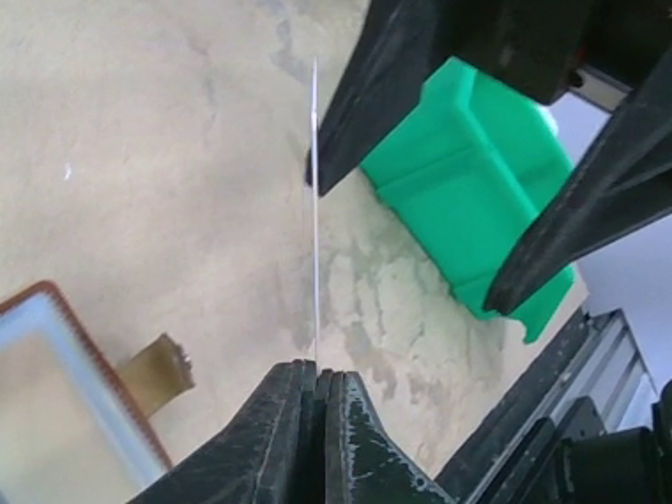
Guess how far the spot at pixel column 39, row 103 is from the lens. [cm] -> 29.3
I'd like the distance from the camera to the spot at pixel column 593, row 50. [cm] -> 23.3
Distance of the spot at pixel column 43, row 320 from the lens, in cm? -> 24.4
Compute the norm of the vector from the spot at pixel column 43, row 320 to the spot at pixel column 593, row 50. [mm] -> 192
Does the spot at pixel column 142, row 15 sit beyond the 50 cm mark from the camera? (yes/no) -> no
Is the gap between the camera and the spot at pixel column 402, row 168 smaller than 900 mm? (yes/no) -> yes
